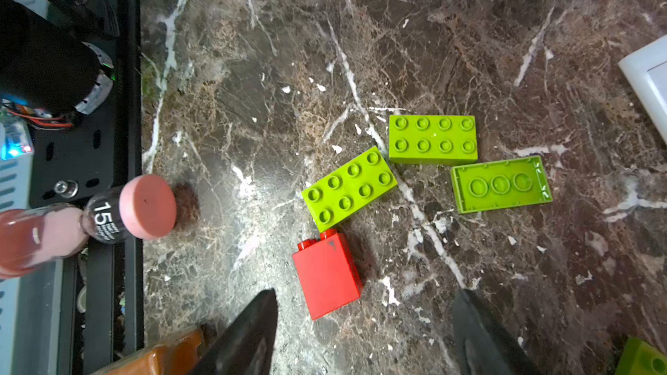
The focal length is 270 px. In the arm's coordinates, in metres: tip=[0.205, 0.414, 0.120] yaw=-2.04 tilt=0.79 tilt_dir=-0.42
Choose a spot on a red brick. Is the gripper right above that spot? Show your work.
Red brick: at (327, 274)
Spot straight below the gripper: (368, 273)
Gap right in the picture ≈ -0.025 m
Gap up in the picture ≈ 0.002 m
Picture right, in the arm's axes = (cos(yaw), sin(yaw)) = (cos(-2.04), sin(-2.04)) = (-0.452, -0.892)
Picture up, in the arm's axes = (-sin(yaw), cos(yaw)) = (0.892, -0.452)
Move = gap right * picture right + gap up * picture up = -0.025 * (-0.452, -0.892) + 0.002 * (0.892, -0.452) = (0.013, 0.021) m
Goal = tip + move = (0.205, 0.414) + (0.013, 0.021) = (0.218, 0.435) m
Distance to move = sqrt(0.013^2 + 0.021^2) = 0.025 m
Lined up (within 0.02 m)? 0.025 >= 0.02, so no
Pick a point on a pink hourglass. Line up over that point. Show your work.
Pink hourglass: at (85, 226)
Spot straight below the gripper: (368, 273)
Gap right in the picture ≈ -0.187 m
Gap up in the picture ≈ 0.032 m
Picture right, in the arm's axes = (cos(yaw), sin(yaw)) = (cos(-2.04), sin(-2.04)) = (-0.452, -0.892)
Picture up, in the arm's axes = (-sin(yaw), cos(yaw)) = (0.892, -0.452)
Move = gap right * picture right + gap up * picture up = -0.187 * (-0.452, -0.892) + 0.032 * (0.892, -0.452) = (0.113, 0.152) m
Goal = tip + move = (0.205, 0.414) + (0.113, 0.152) = (0.318, 0.566) m
Distance to move = sqrt(0.113^2 + 0.152^2) = 0.189 m
Lined up to begin with (within 0.02 m)? 0.189 >= 0.02, so no
